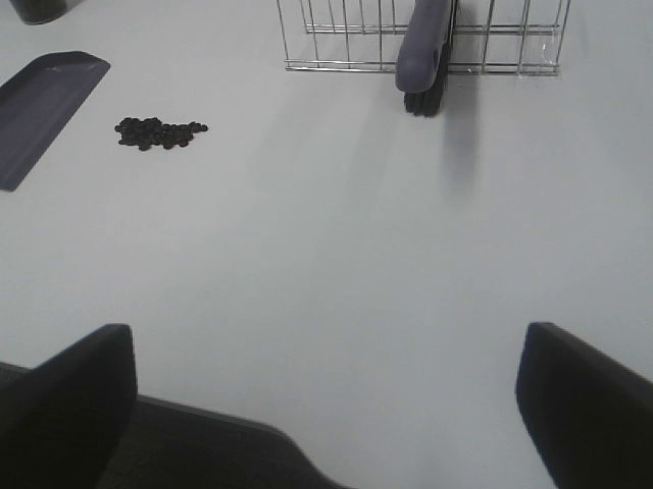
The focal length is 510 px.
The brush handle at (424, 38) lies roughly 307mm from the fingertips.
